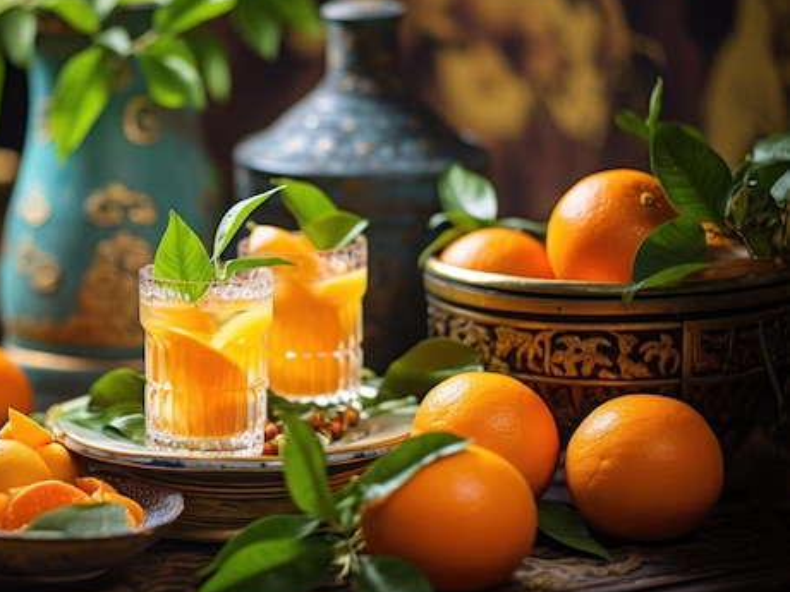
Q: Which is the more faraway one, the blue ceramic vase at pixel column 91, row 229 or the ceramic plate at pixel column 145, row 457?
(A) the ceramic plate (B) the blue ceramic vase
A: (B)
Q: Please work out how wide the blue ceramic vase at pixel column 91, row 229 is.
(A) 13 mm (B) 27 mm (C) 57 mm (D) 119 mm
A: (D)
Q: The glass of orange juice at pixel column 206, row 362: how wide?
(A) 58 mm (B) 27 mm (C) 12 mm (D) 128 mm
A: (A)
